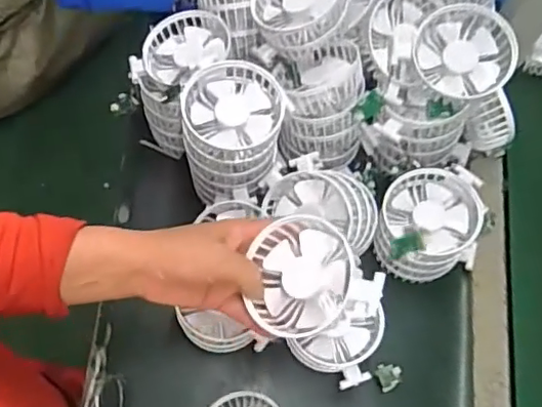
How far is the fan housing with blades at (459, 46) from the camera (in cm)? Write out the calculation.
Endpoints: (412, 52), (518, 52)
True size: about 9.9 cm
Size in the image = 518 - 412 = 106 px
Focal length: about 570 px
Distance = focal length * true size / size in the image = 570 * 9.9 / 106 = 53.2 cm
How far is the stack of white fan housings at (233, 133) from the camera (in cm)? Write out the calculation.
Endpoints: (232, 60), (232, 198)
True size: about 13.4 cm
Size in the image = 198 - 60 = 138 px
Distance = focal length * true size / size in the image = 570 * 13.4 / 138 = 55.3 cm
